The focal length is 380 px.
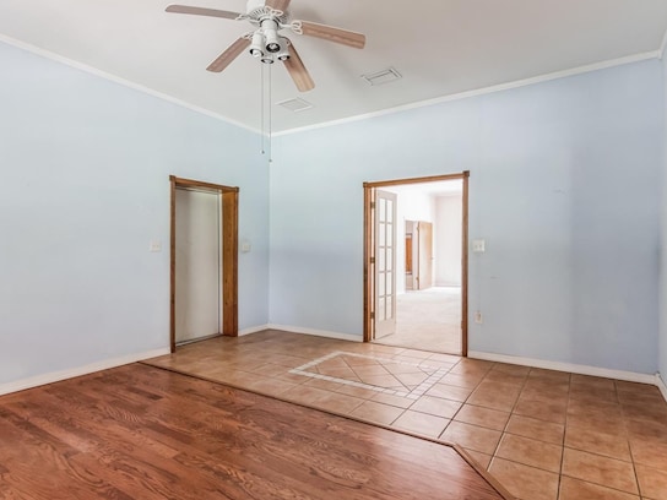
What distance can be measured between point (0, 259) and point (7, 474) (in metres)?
1.89

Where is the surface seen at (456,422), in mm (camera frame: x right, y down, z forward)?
(871, 1214, 2633)

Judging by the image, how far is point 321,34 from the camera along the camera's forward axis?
8.34 feet

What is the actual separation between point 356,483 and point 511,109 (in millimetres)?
3843

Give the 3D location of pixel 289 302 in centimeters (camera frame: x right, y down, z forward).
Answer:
(-65, 79, 572)

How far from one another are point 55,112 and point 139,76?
0.87 m

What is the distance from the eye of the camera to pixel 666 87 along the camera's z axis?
315 centimetres

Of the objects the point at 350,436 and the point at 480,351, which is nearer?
the point at 350,436

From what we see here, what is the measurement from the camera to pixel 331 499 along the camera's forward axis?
183 cm

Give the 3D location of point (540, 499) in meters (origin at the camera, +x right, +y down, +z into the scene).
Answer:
(1.00, 1.21, 1.80)

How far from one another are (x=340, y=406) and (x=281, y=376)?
2.95ft

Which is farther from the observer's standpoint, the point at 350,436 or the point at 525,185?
the point at 525,185

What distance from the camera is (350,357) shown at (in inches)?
170

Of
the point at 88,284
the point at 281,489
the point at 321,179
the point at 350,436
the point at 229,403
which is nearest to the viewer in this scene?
the point at 281,489

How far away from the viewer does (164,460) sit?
219 cm

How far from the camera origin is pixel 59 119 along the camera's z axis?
141 inches

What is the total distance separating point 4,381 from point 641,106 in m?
6.07

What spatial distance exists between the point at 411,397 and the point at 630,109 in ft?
10.8

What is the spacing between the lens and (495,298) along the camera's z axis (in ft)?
13.3

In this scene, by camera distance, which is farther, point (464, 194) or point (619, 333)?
point (464, 194)

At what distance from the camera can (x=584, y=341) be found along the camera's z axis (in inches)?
142

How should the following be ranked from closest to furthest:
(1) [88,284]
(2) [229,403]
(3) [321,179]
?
(2) [229,403] → (1) [88,284] → (3) [321,179]

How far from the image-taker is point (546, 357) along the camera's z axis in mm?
3792
